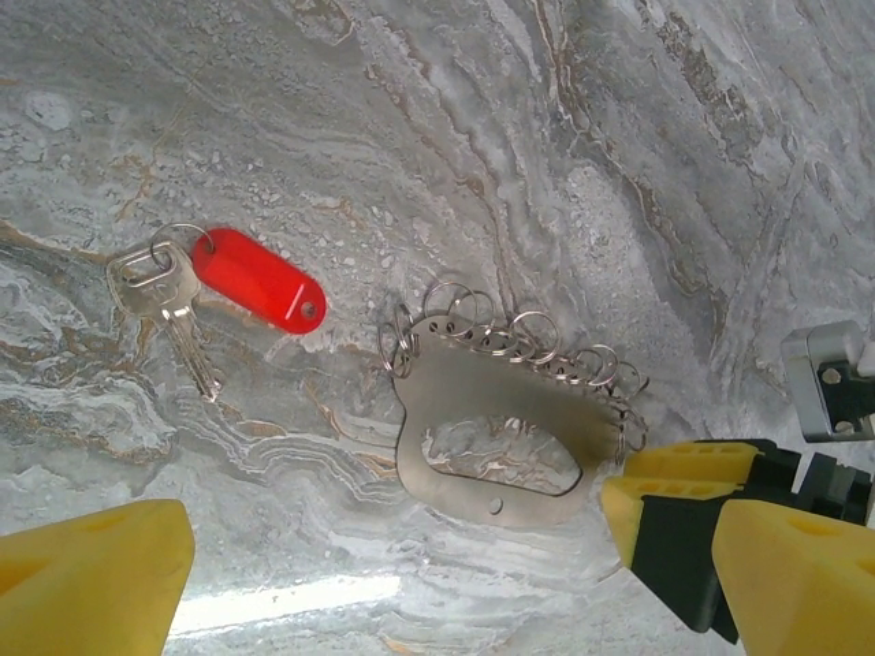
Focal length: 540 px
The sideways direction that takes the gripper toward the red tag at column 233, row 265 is left.
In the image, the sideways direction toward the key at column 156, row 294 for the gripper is left.
